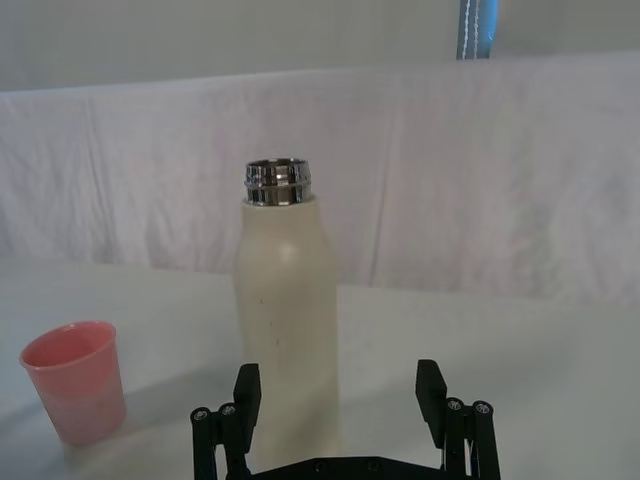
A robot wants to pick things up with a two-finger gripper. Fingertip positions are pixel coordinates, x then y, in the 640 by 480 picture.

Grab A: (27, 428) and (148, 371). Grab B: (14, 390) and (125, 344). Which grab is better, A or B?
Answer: B

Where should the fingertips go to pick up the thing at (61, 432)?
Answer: [[12, 397], [134, 352]]

